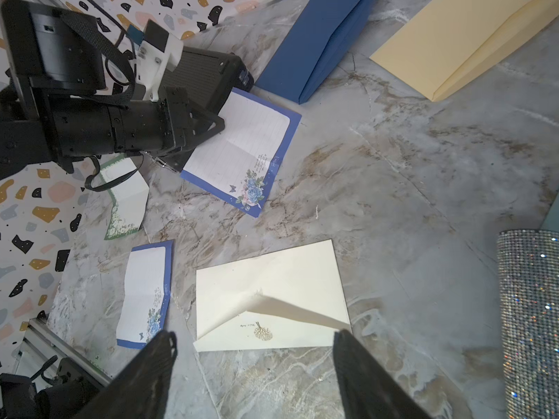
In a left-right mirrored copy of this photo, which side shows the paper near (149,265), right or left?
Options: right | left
right
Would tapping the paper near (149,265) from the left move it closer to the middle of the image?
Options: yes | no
yes
